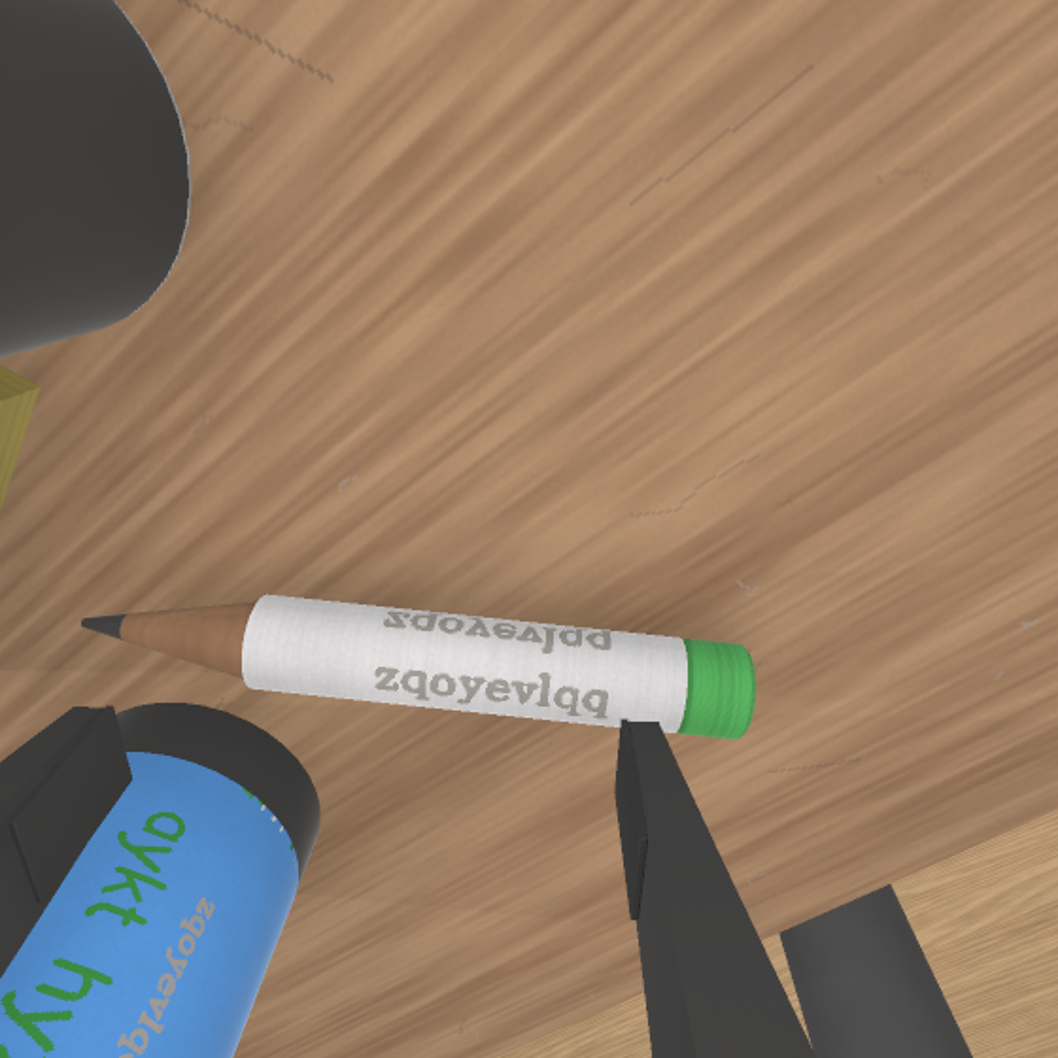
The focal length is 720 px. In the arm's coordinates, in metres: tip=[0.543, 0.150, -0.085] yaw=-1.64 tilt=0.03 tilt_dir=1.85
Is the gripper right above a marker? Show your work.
Marker: pixel (458, 662)
Going straight down, the gripper lands at: (388, 696)
Offset right in the image ≈ 0.013 m
Offset up in the image ≈ 0.007 m
Image right, in the arm's axes = (cos(yaw), sin(yaw)) = (cos(-1.64), sin(-1.64)) = (-0.069, -0.998)
Image up, in the arm's axes = (-sin(yaw), cos(yaw)) = (0.998, -0.069)
Move = offset right · image right + offset up · image up = 0.013 · (-0.069, -0.998) + 0.007 · (0.998, -0.069) = (0.006, -0.013) m
Goal = tip + move = (0.543, 0.150) + (0.006, -0.013) = (0.549, 0.137) m
Distance to move = √(0.006² + (-0.013)²) = 0.014 m
Lined up (within 0.02 m)? 0.014 < 0.02, so yes
